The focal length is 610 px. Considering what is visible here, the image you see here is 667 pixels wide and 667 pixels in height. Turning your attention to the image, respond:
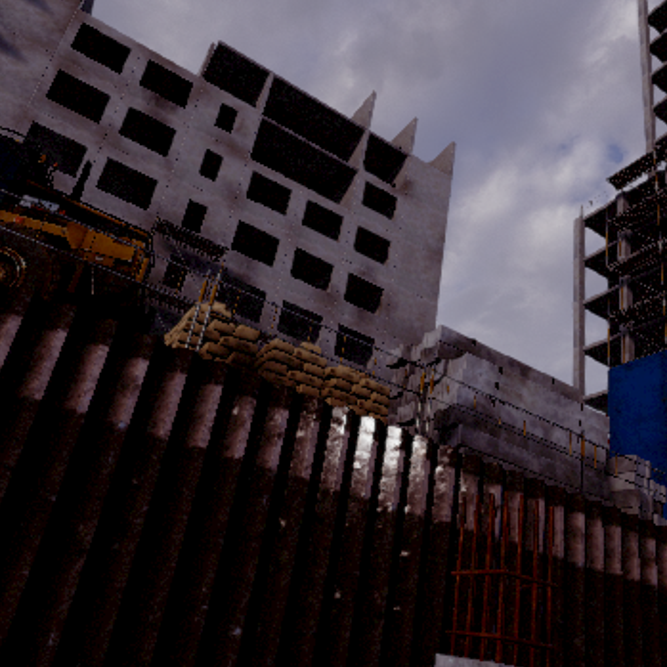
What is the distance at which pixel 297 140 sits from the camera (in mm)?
43600

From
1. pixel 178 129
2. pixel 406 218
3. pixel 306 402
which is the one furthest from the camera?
pixel 406 218

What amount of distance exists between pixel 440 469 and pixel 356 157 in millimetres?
40068

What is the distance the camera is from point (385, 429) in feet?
30.8

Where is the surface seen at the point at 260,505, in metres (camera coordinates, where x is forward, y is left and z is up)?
(7.85, 0.95, -2.26)

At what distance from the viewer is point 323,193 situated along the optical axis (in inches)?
1887

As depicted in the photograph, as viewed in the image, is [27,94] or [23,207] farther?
[27,94]

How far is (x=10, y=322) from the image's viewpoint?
714cm

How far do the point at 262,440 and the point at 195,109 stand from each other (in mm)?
35775

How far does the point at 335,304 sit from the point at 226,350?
30403mm

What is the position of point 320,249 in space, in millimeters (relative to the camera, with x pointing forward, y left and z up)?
(40837, 875, 5415)

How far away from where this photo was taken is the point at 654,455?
34.0 metres

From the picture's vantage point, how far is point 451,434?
36.4 ft

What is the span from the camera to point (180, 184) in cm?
3721

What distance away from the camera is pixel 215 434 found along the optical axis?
26.0ft

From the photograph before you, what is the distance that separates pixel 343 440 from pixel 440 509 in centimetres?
199

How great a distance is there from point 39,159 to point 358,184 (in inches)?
1360

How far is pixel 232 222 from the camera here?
125 ft

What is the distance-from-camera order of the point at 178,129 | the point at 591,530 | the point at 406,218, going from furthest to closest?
1. the point at 406,218
2. the point at 178,129
3. the point at 591,530

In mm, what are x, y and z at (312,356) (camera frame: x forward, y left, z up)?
(10192, 350, -410)

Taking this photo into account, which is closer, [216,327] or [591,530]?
[216,327]

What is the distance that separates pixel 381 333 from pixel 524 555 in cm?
3128

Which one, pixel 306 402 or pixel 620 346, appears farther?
pixel 620 346
